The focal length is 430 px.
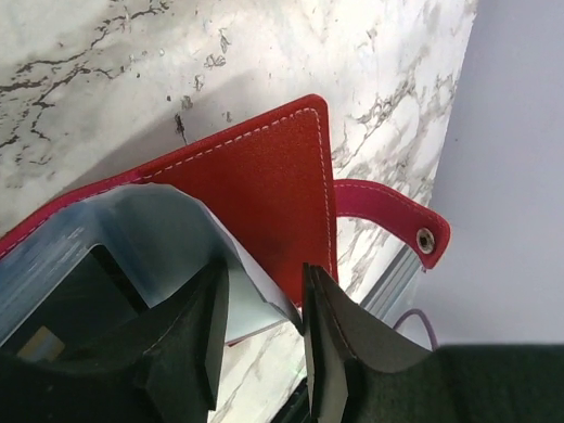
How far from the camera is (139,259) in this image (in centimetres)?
12.5

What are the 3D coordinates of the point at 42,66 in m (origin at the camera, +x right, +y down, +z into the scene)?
(-0.055, -0.033, 0.098)

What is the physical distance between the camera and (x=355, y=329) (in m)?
0.087

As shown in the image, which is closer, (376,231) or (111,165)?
(111,165)

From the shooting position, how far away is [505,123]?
474 millimetres

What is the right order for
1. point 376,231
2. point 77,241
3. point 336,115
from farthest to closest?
1. point 376,231
2. point 336,115
3. point 77,241

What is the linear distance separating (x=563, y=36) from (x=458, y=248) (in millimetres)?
285

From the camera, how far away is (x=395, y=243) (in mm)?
462

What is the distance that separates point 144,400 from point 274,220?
8.7 cm

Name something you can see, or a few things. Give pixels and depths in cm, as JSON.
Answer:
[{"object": "strap", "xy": [389, 206], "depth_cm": 17.5}]

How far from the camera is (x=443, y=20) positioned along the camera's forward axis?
342 millimetres

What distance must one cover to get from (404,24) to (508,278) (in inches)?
16.72

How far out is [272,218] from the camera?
146mm

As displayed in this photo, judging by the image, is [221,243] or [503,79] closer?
[221,243]

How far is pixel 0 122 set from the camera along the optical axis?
95 millimetres

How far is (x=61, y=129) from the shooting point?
10.7 centimetres

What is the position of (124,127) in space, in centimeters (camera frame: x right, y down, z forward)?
(-4.5, -2.4, 12.2)

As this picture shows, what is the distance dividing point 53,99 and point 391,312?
20.33 inches
